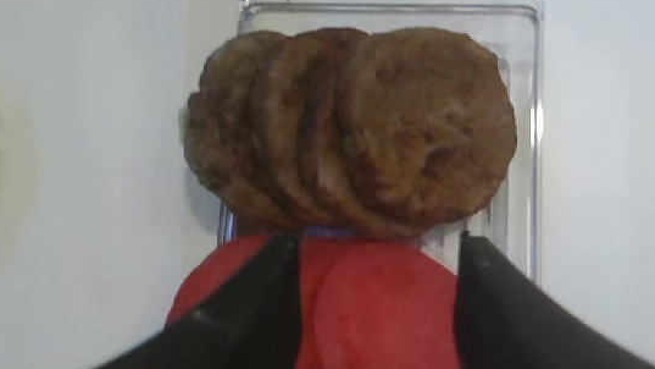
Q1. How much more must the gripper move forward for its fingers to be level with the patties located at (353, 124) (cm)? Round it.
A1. about 12 cm

